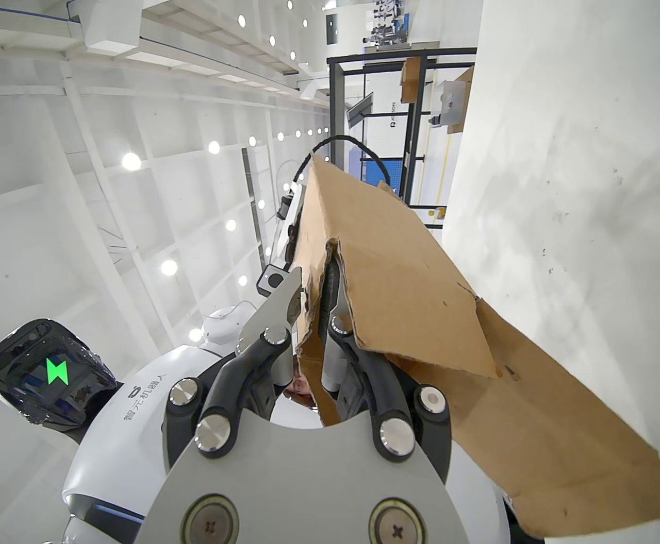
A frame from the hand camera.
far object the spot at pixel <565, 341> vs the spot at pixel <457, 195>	the spot at pixel <457, 195>
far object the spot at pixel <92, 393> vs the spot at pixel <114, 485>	the spot at pixel <92, 393>
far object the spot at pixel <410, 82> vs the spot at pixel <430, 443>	the spot at pixel <410, 82>
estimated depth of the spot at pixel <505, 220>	27.9 centimeters
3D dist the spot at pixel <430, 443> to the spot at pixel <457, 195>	51.8 centimeters
